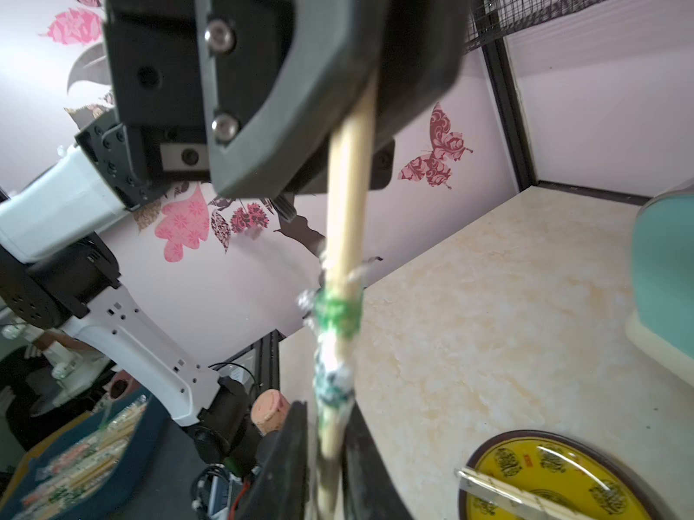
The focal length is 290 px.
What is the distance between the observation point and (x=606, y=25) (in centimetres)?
47.7

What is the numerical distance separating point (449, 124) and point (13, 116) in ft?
2.882

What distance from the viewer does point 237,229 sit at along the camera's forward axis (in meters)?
0.655

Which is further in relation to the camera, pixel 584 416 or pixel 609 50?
pixel 609 50

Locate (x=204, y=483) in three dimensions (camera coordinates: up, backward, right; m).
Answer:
(-0.333, -0.459, -0.230)

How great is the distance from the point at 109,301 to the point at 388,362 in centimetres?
41.3

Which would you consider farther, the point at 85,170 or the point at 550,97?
the point at 550,97

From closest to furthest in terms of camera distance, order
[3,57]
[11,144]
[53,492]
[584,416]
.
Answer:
[584,416]
[3,57]
[11,144]
[53,492]

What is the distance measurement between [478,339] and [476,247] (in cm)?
23.7

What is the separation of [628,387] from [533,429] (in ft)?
0.360

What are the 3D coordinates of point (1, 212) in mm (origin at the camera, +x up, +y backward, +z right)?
(40, -240, -320)

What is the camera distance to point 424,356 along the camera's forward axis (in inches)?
19.08

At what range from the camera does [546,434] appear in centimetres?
32.4

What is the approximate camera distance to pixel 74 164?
20.0 cm

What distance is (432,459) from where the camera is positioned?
0.367 meters

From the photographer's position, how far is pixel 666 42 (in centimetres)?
43.0

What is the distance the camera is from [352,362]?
64mm
